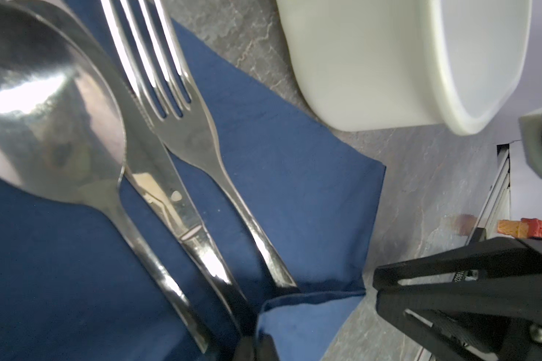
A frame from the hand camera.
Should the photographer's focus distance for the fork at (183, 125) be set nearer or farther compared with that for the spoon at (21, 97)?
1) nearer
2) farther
2

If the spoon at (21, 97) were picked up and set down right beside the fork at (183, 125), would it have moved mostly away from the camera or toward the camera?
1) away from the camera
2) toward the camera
1

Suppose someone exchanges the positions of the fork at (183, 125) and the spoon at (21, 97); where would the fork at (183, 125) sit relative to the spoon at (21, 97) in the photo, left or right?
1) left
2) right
1

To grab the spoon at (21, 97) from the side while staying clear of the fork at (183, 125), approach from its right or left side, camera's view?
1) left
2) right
1

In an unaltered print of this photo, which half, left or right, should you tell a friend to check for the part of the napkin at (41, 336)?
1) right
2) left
2

